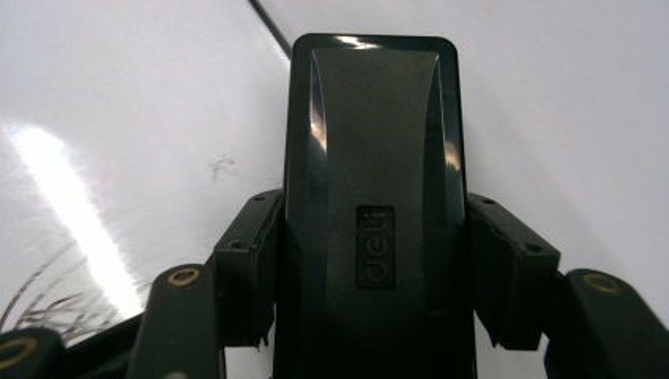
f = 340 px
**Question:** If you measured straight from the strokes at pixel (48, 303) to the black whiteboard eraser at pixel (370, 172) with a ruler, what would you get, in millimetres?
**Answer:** 106

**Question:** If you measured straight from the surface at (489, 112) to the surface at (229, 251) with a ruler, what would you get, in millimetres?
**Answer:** 126

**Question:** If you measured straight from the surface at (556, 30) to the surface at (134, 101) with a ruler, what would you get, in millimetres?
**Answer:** 185

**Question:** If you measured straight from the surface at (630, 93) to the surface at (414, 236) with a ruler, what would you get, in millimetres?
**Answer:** 151

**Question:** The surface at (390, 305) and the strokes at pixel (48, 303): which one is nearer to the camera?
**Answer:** surface at (390, 305)

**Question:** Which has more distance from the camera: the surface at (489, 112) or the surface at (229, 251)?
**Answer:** surface at (489, 112)

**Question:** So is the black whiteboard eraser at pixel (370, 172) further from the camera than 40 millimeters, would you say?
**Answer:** yep

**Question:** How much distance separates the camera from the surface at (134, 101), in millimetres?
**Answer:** 123

